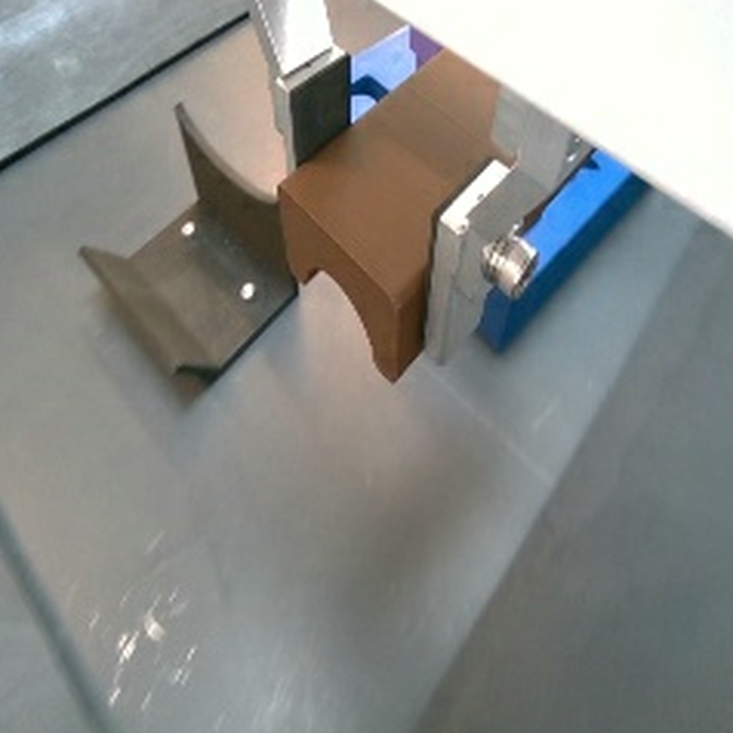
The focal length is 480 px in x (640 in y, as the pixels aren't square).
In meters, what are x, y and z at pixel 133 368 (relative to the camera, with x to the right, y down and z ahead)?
(-0.167, 0.001, 0.341)

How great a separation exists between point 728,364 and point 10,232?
53.2 centimetres

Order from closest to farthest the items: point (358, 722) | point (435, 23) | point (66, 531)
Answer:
1. point (435, 23)
2. point (358, 722)
3. point (66, 531)

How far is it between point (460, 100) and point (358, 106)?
27.2 cm

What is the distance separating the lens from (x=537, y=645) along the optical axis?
8.97 inches

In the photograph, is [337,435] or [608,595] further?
[337,435]

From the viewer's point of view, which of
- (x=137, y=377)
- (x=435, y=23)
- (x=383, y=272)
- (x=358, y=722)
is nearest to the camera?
(x=435, y=23)

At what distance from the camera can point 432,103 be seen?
0.14 m

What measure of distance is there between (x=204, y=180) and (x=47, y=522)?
0.21m

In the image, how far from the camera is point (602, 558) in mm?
238

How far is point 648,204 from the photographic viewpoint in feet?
1.37

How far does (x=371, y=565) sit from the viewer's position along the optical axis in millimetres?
282

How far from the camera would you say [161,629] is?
265 millimetres

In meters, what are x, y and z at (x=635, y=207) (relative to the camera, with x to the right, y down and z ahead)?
(0.234, -0.103, 0.417)

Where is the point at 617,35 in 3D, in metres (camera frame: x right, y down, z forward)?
(0.033, -0.032, 0.062)

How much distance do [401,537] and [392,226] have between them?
196 millimetres

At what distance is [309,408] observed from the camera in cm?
32.8

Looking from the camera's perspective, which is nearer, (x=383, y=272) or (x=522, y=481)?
(x=383, y=272)

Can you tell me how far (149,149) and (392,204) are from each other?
40.5 cm

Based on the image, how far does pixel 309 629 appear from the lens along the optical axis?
0.27 m

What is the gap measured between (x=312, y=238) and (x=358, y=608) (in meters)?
0.19

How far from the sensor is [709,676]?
176 millimetres

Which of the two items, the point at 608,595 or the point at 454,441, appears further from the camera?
the point at 454,441
